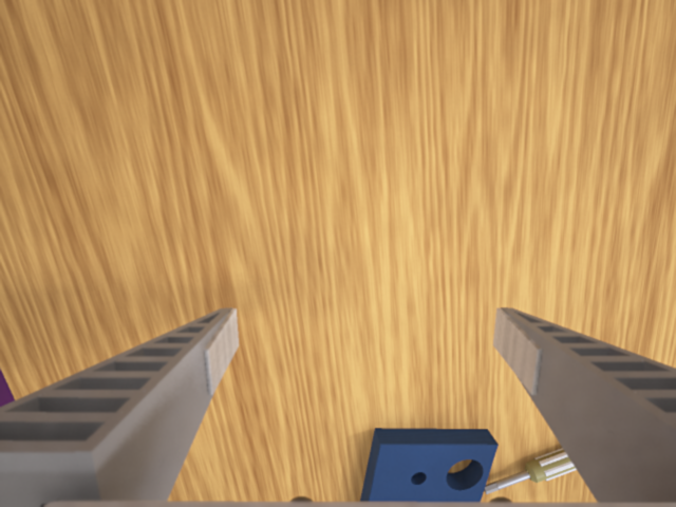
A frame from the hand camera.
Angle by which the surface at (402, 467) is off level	0 degrees
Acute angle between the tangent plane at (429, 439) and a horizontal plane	87 degrees
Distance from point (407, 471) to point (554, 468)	11.4 cm
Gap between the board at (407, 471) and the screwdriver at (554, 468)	0.5 cm
